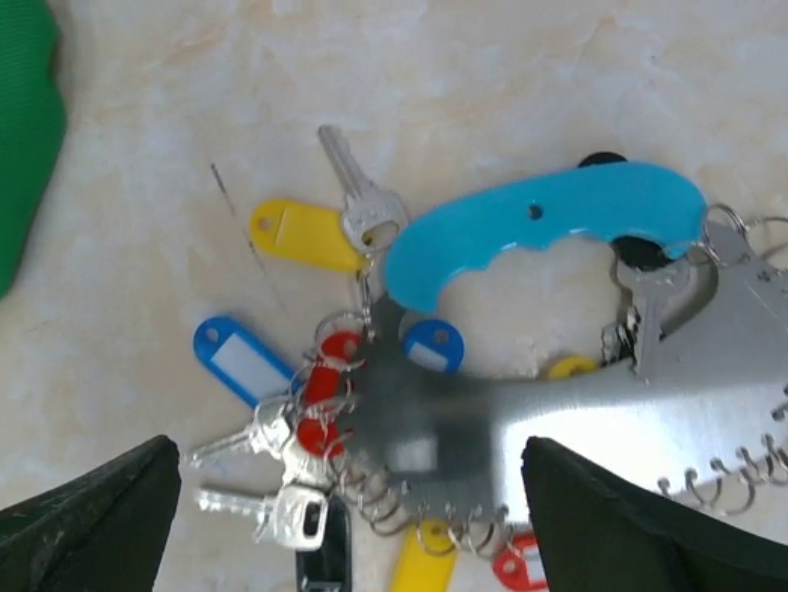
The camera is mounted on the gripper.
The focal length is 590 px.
Q: From the camera's viewpoint, would 'go left of the red-tagged key near (518,573)' be a good hint for finding the yellow tag near (301,233)?
A: yes
B: no
A: A
Q: If the items were numbered upward starting from the bottom of the picture, which of the red-tagged key near (518,573) or the yellow tag near (301,233) gets the larger number?
A: the yellow tag
B: the red-tagged key
A: A
Q: Were the red-tagged key near (518,573) swapped with the yellow tag near (301,233), would the red-tagged key near (518,573) move toward the right side of the frame?
A: yes
B: no
A: B
